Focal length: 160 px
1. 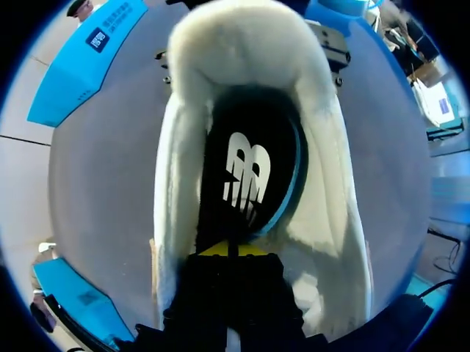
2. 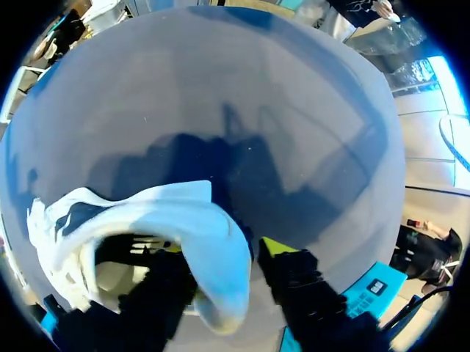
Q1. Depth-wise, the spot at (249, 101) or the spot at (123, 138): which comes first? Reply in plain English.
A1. The spot at (123, 138) is closer.

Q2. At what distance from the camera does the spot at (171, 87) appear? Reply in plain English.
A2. The camera is 0.141m from the spot at (171, 87).

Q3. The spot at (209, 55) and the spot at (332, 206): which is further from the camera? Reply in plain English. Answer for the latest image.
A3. The spot at (332, 206) is the more distant one.

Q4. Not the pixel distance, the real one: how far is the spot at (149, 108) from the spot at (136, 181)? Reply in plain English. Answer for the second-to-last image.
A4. 0.091m or so.

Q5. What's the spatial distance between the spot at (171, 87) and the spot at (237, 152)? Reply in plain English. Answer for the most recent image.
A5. It comes to 0.106m.

